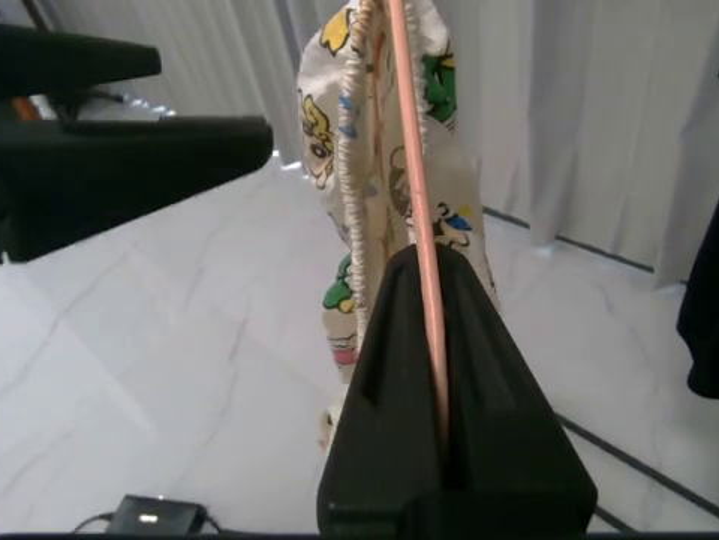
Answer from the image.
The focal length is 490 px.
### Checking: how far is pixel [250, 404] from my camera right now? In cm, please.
Close to 135.9 cm.

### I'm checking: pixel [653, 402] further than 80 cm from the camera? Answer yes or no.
Yes.

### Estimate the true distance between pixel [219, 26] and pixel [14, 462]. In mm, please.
The distance is about 1701 mm.

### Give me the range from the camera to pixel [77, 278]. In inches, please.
Depth: 77.3 in.

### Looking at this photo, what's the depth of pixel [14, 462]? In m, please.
That's 1.380 m.

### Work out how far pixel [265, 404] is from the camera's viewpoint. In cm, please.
135.0 cm, roughly.

